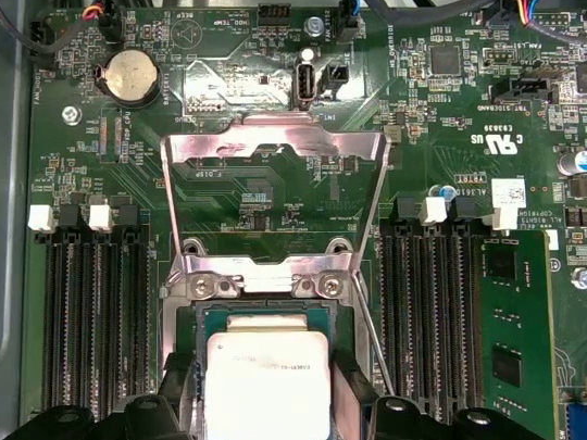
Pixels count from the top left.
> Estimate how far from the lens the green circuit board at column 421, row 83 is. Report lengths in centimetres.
16.9 centimetres
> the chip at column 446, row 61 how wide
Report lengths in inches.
0.5 inches
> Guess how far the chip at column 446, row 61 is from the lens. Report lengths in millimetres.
169 millimetres
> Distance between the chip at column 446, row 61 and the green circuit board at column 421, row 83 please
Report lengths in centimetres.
1.3 centimetres
